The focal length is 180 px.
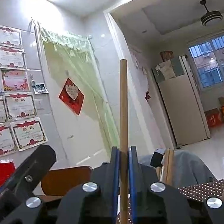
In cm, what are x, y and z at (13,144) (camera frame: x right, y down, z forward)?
(-66.1, 21.7, 109.3)

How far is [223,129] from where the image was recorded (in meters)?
2.97

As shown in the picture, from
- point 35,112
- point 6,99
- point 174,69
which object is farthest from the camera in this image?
point 174,69

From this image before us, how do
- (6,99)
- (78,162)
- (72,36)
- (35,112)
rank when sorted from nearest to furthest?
(6,99)
(35,112)
(78,162)
(72,36)

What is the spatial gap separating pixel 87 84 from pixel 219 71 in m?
2.86

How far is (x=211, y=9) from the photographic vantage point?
2.76 metres

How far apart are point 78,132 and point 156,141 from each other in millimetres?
1092

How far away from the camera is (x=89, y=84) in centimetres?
215.2

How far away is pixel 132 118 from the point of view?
2.26 m

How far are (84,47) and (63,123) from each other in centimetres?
109.7

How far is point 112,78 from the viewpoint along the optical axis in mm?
2322

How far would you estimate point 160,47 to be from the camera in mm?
3880

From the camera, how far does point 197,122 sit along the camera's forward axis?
304.1 centimetres

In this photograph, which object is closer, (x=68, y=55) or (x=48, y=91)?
(x=48, y=91)

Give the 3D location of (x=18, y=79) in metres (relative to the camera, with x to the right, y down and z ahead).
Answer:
(-0.732, -0.243, 1.279)

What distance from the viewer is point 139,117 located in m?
2.22

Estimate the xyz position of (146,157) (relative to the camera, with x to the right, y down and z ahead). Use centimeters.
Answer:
(13.5, 18.3, 71.0)

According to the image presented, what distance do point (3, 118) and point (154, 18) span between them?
117.77 inches

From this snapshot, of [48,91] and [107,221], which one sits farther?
[48,91]

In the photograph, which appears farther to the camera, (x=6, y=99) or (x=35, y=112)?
(x=35, y=112)

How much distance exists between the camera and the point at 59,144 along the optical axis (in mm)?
1486

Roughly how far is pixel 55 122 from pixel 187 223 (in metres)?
1.56

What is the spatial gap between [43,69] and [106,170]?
1.63m
